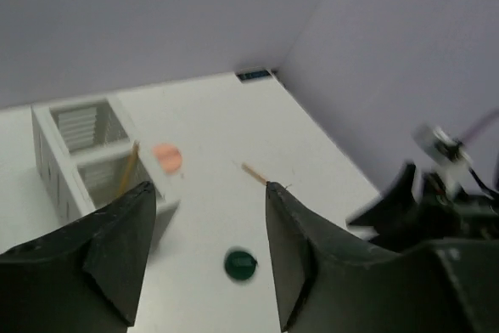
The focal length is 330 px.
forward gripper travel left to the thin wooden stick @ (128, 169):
16.0 cm
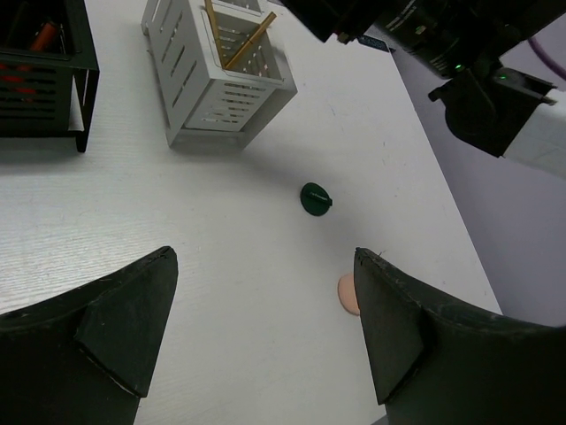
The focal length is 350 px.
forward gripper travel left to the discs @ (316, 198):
26.0 cm
